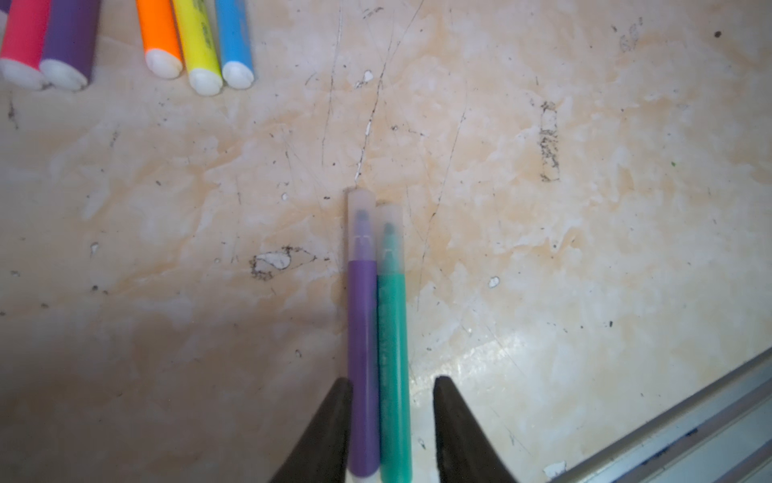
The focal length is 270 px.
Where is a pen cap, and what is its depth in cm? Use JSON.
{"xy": [360, 197], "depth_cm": 15.3}
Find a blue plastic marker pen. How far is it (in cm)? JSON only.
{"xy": [234, 42], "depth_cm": 14.4}
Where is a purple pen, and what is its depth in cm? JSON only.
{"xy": [363, 272], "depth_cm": 14.0}
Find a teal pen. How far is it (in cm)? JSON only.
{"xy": [392, 310], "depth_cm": 13.7}
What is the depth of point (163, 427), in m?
0.12
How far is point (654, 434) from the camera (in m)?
0.16
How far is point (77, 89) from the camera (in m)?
0.14
